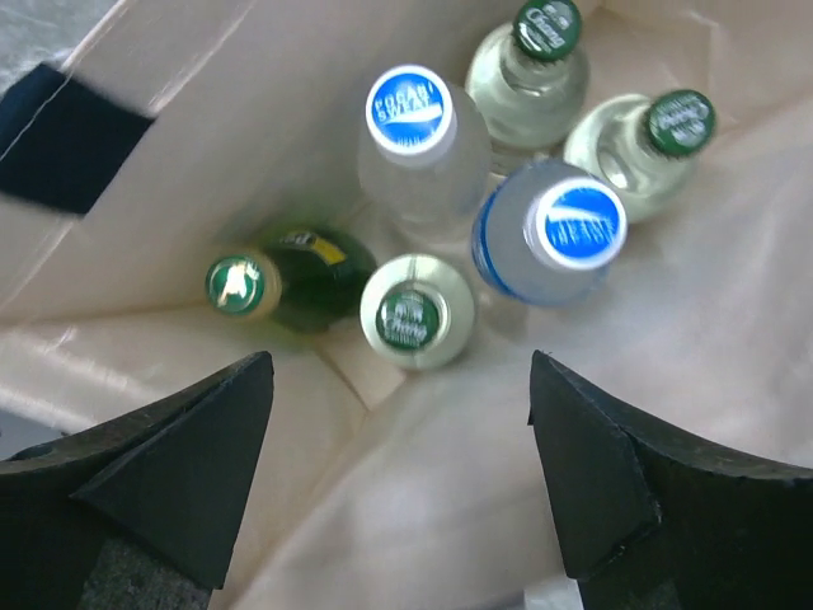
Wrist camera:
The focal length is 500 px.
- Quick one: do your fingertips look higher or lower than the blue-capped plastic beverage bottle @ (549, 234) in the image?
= lower
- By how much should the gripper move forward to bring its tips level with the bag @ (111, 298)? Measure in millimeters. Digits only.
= 42
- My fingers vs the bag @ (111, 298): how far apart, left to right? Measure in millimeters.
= left: 113
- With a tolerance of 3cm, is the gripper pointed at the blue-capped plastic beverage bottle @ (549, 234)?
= no
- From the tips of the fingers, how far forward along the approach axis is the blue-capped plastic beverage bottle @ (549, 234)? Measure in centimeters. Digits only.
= 4.2
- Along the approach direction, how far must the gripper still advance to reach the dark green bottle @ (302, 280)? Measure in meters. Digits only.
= 0.088
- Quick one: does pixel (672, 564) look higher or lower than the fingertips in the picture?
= lower
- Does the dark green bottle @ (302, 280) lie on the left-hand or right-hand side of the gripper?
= left
